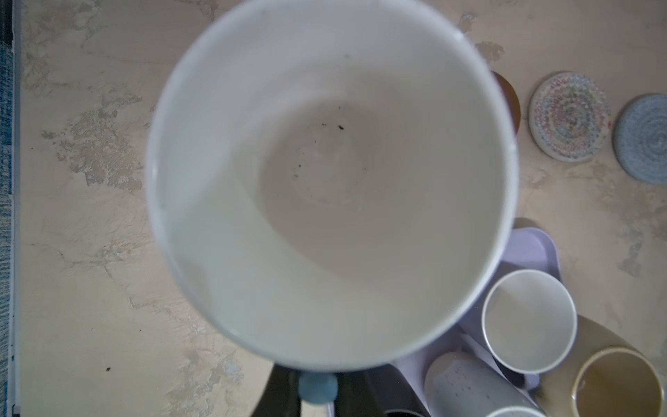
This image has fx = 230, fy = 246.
Checking: how far is the spot at x=566, y=106 from my camera right now? A rough figure will do. 30 centimeters.
Looking at this photo, what's the depth of the spot at x=75, y=276? A rough figure will do. 30 centimeters.
If I drew a straight line from the spot at x=208, y=362 to the spot at x=535, y=243, how long would it be? A rough figure will do. 44 centimeters.
Is the separation between the spot at x=208, y=362 and the camera under 50 centimeters? Yes.
what depth is the spot at x=535, y=243 at
A rough figure will do. 30 centimeters.
